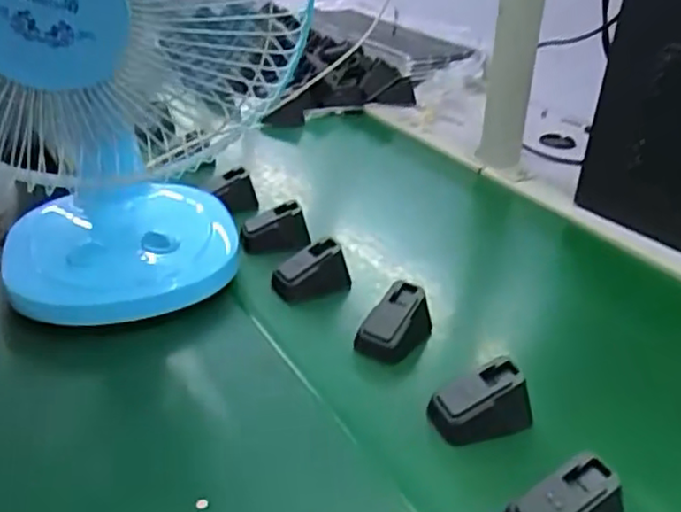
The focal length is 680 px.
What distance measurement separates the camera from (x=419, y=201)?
97.0cm

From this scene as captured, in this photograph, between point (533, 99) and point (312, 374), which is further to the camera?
point (533, 99)

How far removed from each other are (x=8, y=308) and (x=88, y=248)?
8.3 centimetres

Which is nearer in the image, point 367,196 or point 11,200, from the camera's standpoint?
point 367,196

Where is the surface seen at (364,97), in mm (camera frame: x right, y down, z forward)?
(39, -252, 1088)

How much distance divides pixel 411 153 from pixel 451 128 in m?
0.10

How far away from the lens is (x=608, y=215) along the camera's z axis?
0.78 meters

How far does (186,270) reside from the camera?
56.2 cm

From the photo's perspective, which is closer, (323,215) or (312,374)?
(312,374)

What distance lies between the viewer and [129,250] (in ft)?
1.86

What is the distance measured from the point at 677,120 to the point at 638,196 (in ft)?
0.33

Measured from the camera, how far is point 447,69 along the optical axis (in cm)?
113.0

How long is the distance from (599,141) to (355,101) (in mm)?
455

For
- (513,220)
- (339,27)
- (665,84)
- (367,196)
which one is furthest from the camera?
(339,27)

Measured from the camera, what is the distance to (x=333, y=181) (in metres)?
1.02

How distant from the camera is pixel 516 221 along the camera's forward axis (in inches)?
34.84

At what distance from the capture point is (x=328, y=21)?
1354 millimetres

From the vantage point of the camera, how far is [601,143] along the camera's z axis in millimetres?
735

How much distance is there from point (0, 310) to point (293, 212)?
27.6 cm

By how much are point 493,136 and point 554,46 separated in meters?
0.16

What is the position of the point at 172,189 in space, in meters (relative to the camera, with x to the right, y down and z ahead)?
(-0.174, -0.069, 0.706)

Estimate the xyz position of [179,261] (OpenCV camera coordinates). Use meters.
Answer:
(-0.134, 0.005, 0.567)

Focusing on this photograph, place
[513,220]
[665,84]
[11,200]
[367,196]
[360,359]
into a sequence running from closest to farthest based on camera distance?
1. [360,359]
2. [665,84]
3. [513,220]
4. [367,196]
5. [11,200]
